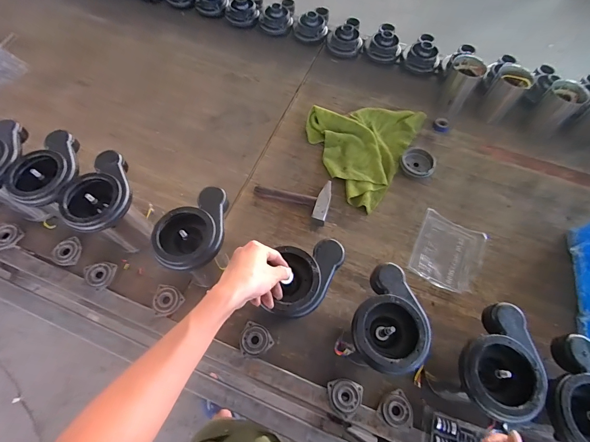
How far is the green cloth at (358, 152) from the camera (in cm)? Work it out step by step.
Endpoints: (306, 121), (424, 120)
Actual size ≈ 33.3 cm
Apparent size = √((424 − 306)² + (121 − 120)²) = 118 px
Focal length ≈ 310 px
Depth = focal length × actual size / apparent size = 310 × 33.3 / 118 = 87.5 cm
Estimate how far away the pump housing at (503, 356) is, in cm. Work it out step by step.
Endpoints: (506, 302), (506, 423)
Actual size ≈ 19.3 cm
Apparent size = 423 − 302 = 121 px
Depth = focal length × actual size / apparent size = 310 × 19.3 / 121 = 49.4 cm
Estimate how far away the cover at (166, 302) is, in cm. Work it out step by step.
Endpoints: (152, 300), (184, 300)
Actual size ≈ 7.0 cm
Apparent size = 184 − 152 = 32 px
Depth = focal length × actual size / apparent size = 310 × 7.0 / 32 = 67.8 cm
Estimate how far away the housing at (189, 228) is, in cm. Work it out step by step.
Endpoints: (204, 188), (204, 265)
Actual size ≈ 14.4 cm
Apparent size = 265 − 188 = 77 px
Depth = focal length × actual size / apparent size = 310 × 14.4 / 77 = 58.0 cm
